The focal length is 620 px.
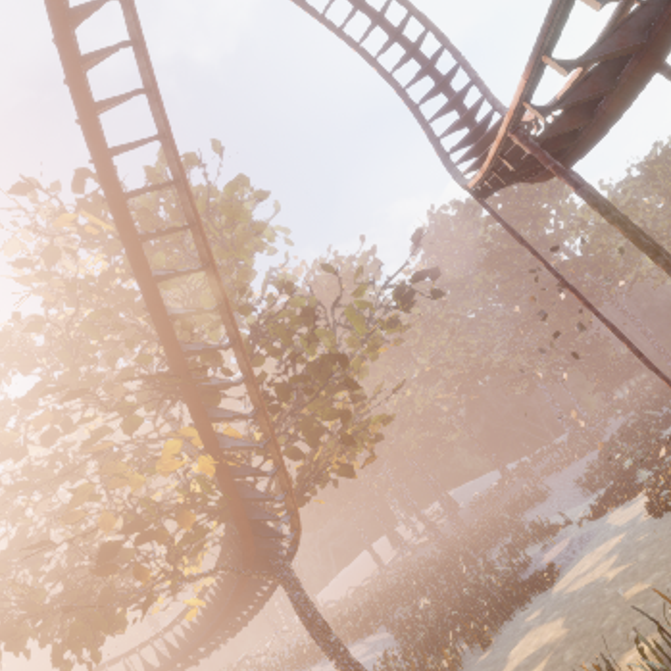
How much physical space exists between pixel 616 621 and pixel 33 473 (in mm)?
16612

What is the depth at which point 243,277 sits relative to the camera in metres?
20.2

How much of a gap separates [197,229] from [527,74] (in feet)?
23.2

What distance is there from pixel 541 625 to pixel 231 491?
14.4 m

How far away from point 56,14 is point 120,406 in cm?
827

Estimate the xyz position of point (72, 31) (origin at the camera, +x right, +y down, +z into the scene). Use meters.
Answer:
(-5.11, -5.89, 11.05)

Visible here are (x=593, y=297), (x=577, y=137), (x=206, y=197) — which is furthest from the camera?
(x=593, y=297)

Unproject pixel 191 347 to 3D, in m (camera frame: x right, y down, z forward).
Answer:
(-3.21, 0.18, 13.40)

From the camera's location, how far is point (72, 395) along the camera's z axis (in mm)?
11989

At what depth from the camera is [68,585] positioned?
1615cm

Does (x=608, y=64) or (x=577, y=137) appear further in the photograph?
(x=577, y=137)

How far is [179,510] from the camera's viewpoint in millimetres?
15985

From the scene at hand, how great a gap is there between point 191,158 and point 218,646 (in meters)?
22.7

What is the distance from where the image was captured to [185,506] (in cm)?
1582

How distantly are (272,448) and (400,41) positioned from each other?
577 inches

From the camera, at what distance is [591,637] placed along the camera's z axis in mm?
19262

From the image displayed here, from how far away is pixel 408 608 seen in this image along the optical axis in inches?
1553

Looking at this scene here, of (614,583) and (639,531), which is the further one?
(639,531)

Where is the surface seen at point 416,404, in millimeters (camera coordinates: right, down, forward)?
(7919, 6609, 64165)

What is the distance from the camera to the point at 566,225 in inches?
2837

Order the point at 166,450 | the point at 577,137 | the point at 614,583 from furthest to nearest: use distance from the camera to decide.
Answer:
1. the point at 614,583
2. the point at 166,450
3. the point at 577,137

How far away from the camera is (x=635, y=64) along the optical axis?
7.55 metres
